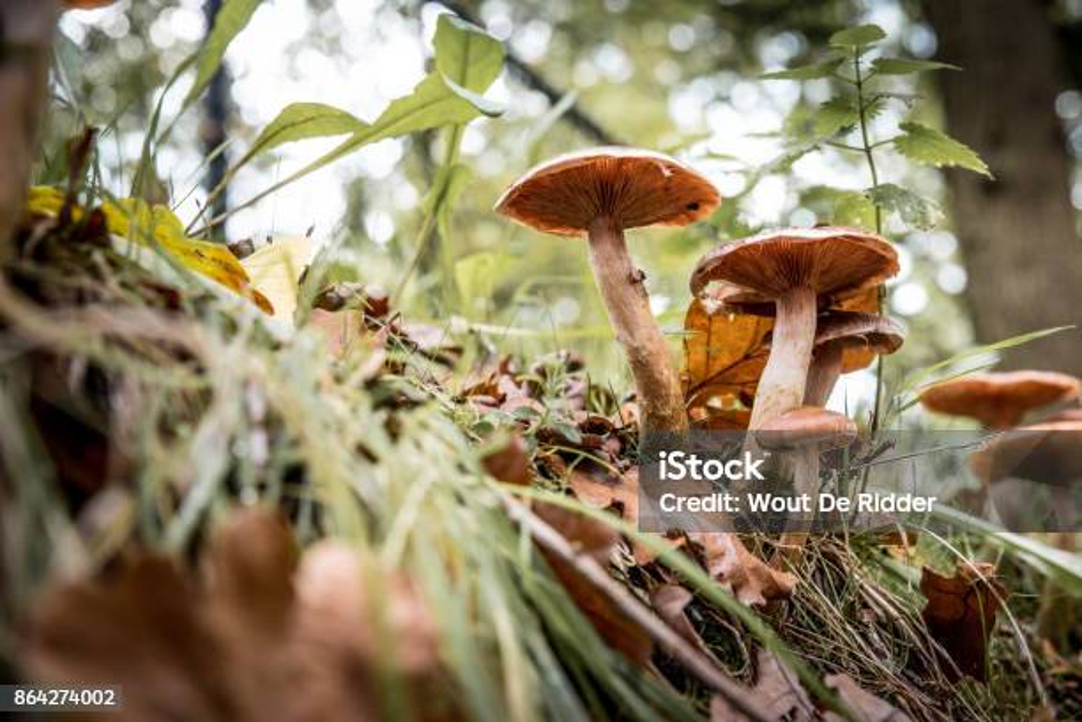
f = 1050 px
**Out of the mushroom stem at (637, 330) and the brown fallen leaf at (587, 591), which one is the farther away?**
the mushroom stem

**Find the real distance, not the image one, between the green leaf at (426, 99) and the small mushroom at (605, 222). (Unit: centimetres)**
8.0 cm

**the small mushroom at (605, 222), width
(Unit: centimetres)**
7.8 cm

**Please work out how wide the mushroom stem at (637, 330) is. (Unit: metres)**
0.014 m

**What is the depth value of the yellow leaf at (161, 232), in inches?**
11.9 in

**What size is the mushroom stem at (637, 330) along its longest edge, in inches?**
3.1 in

